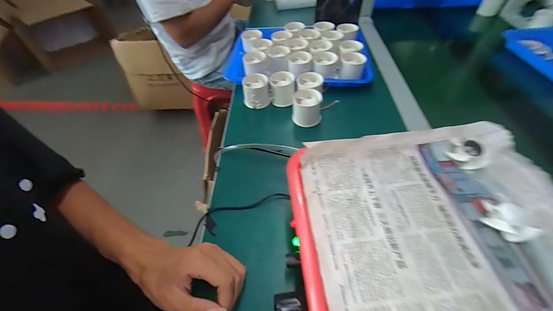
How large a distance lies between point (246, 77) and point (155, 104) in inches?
48.70

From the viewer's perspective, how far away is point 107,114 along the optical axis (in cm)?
179.3

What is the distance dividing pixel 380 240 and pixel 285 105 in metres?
0.34

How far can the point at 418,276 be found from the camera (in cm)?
21.5

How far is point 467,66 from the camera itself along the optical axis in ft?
3.06

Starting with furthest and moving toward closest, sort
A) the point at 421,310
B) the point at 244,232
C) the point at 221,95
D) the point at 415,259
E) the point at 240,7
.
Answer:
1. the point at 240,7
2. the point at 221,95
3. the point at 244,232
4. the point at 415,259
5. the point at 421,310

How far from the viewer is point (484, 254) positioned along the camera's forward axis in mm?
223

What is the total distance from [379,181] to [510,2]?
0.88m

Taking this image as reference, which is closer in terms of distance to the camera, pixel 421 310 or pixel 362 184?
pixel 421 310

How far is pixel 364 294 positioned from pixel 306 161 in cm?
15.0

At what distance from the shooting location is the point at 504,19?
728 mm

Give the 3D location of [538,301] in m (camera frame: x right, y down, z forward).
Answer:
(0.219, 0.123, 0.198)

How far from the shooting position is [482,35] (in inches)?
30.81

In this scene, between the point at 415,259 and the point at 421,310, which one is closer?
the point at 421,310

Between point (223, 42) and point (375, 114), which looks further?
point (223, 42)

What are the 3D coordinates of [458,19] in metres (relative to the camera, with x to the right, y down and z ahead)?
(0.628, -0.467, 0.814)

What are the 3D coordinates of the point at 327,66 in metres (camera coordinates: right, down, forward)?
(0.110, -0.191, 0.507)

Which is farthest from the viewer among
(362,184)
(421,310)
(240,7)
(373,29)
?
(240,7)

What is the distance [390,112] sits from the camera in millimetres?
519

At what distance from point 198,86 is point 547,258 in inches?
46.14

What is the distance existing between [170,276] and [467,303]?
27.6cm

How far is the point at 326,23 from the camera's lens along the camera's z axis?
0.63 meters

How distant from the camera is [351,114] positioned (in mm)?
514
